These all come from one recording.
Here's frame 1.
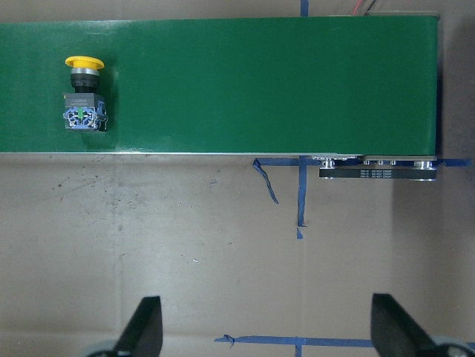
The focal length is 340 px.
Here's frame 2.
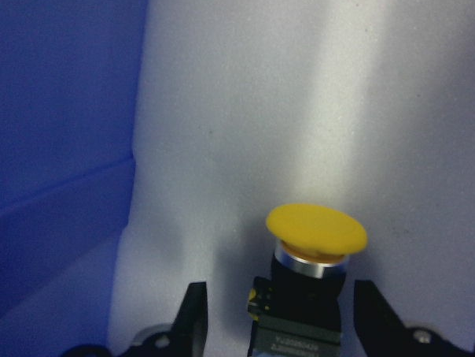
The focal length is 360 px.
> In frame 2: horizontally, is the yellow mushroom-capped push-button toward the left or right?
right
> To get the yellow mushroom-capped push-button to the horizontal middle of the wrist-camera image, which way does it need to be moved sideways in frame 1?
right
